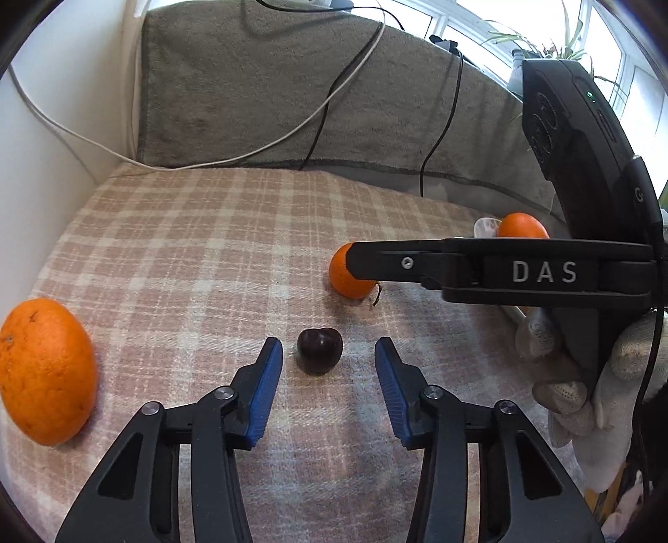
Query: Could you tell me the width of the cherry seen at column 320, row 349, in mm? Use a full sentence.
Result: The span of the cherry seen at column 320, row 349 from edge to edge is 23 mm.
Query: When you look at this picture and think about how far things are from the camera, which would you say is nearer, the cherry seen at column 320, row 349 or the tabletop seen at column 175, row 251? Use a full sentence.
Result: Checking the cherry seen at column 320, row 349 against the tabletop seen at column 175, row 251, the one with less depth is the cherry.
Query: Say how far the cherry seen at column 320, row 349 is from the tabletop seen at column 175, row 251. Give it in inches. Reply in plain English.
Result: Straight-line distance, the cherry seen at column 320, row 349 to the tabletop seen at column 175, row 251: 4.8 in.
